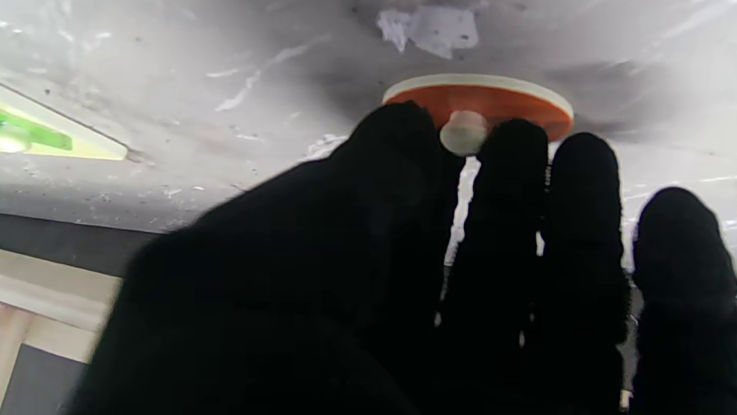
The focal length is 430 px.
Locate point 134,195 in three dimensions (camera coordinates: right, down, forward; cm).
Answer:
(-17.9, -1.1, 35.8)

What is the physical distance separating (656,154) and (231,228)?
0.398ft

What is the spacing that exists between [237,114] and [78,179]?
0.248 metres

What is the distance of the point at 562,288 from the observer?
102 millimetres

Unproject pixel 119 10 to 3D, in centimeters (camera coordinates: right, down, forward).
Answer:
(-6.0, -4.8, 10.9)

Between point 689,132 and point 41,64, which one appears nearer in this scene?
point 689,132

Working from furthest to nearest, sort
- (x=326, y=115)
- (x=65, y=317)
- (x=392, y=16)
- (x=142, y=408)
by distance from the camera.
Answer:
(x=65, y=317) > (x=326, y=115) > (x=392, y=16) > (x=142, y=408)

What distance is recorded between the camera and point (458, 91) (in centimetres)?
10.5

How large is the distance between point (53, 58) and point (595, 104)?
0.164 m

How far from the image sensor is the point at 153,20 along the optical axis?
0.110 metres

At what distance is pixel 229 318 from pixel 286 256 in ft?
0.035

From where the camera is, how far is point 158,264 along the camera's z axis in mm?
62

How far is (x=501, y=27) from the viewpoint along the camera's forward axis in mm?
83

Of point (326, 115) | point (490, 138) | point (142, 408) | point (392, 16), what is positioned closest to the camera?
point (142, 408)

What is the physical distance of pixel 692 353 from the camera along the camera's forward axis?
93mm

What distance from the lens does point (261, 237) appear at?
0.064m

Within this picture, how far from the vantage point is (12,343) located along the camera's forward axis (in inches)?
25.26

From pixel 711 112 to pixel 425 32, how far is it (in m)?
0.073

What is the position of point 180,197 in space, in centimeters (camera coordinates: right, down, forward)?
(-13.7, -0.9, 33.9)

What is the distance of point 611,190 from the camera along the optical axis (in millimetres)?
102

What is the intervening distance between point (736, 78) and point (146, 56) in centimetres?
15.2

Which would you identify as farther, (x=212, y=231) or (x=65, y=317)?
(x=65, y=317)
